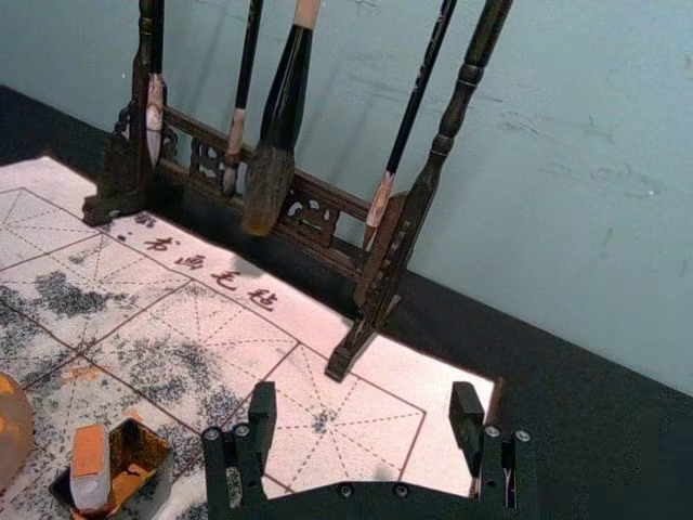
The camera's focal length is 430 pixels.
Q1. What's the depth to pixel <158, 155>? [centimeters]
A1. ~35.8 cm

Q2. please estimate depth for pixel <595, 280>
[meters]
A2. ~0.374 m

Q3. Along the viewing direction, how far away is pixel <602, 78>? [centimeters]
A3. ~31.8 cm

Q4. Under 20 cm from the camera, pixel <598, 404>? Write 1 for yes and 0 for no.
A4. 0

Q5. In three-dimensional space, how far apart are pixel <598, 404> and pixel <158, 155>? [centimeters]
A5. ~41.0 cm

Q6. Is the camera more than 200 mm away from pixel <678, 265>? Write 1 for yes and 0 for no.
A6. 1

